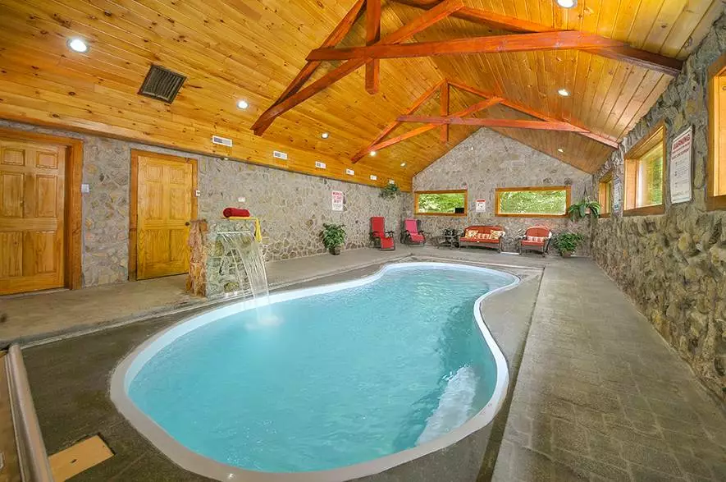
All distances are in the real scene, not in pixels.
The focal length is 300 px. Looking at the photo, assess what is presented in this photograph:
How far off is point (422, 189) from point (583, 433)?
1034cm

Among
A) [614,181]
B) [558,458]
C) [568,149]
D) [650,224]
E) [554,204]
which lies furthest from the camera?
[554,204]

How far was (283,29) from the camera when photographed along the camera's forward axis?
4.15 m

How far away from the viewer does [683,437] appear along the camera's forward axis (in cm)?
144

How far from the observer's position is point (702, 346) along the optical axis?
2.00m

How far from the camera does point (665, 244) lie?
2.80m

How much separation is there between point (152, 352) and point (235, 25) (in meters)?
3.93

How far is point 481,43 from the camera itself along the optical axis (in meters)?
3.66

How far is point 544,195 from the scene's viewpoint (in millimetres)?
9234

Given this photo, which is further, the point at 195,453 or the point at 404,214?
the point at 404,214

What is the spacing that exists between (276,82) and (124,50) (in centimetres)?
201

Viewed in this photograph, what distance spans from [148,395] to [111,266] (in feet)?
10.6

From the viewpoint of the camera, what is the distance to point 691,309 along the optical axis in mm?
2213

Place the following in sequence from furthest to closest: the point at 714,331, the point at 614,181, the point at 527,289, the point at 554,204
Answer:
the point at 554,204 > the point at 614,181 > the point at 527,289 > the point at 714,331

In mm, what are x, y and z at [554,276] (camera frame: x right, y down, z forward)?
(3517, 646, 5461)

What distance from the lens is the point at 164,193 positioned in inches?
197

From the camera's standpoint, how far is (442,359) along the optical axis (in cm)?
289

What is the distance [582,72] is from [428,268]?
14.8 feet

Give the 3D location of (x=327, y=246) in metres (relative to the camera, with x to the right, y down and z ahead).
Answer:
(-0.97, 0.16, 8.16)

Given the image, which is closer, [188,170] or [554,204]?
[188,170]

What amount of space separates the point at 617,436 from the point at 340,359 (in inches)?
81.8

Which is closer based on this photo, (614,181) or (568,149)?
(614,181)

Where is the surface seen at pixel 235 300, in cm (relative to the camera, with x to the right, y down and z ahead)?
(-165, 77, 383)
